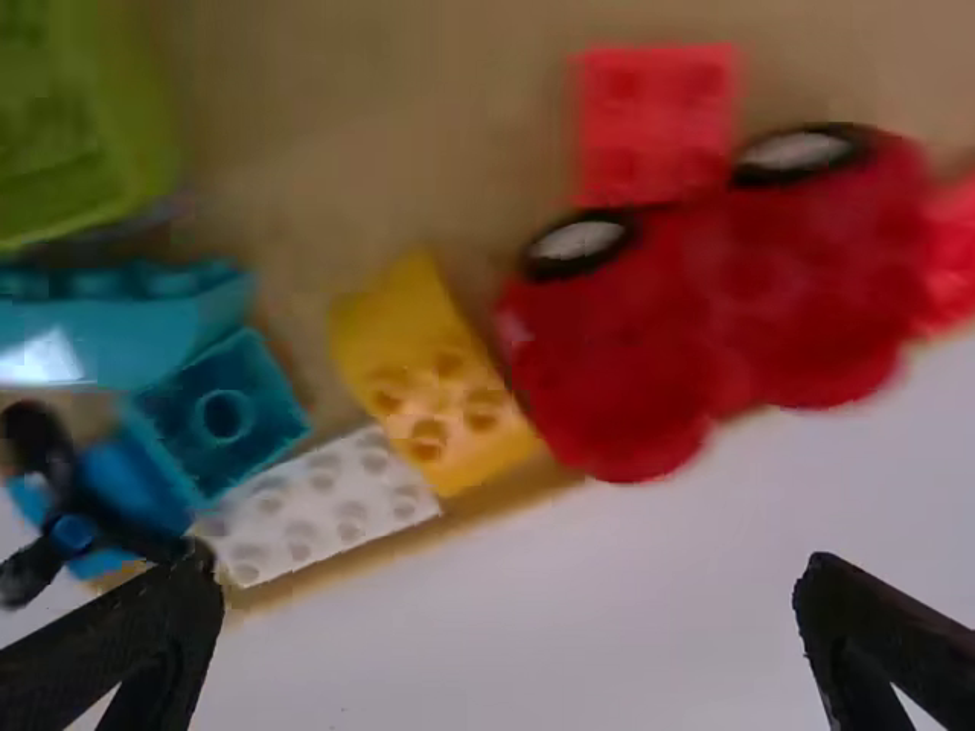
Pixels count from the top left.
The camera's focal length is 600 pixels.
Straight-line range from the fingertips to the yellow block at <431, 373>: 6.5 cm.
